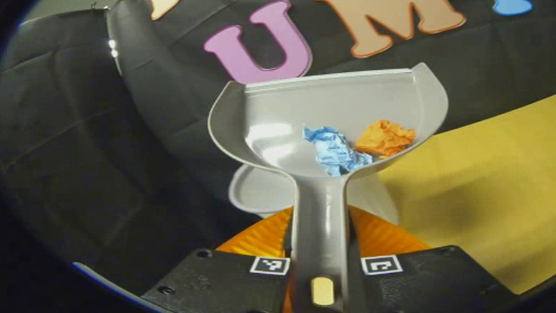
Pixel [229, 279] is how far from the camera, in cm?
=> Approx. 6.9 centimeters
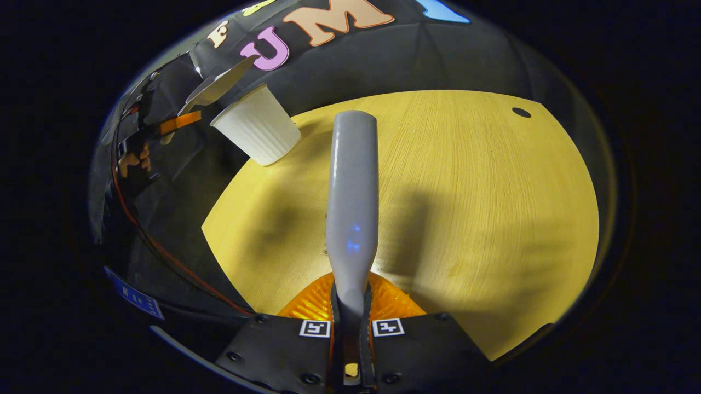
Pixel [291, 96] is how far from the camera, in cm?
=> Approx. 45.9 centimeters
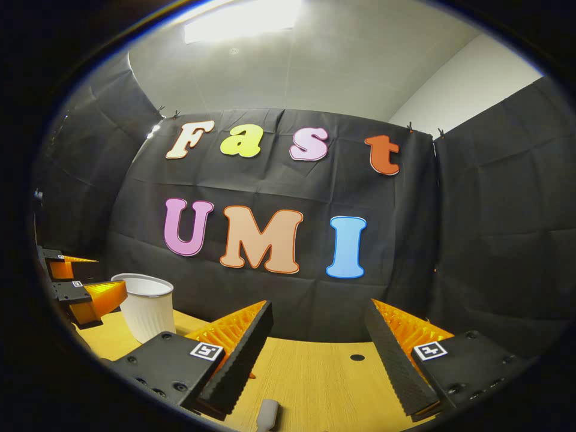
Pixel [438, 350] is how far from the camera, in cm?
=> Approx. 4.6 centimeters
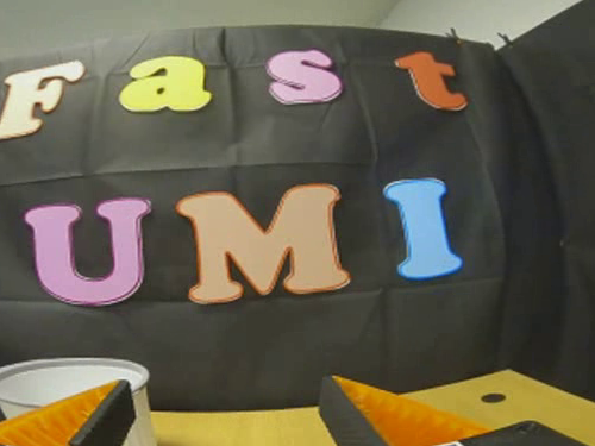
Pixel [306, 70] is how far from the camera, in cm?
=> Approx. 88.8 centimeters
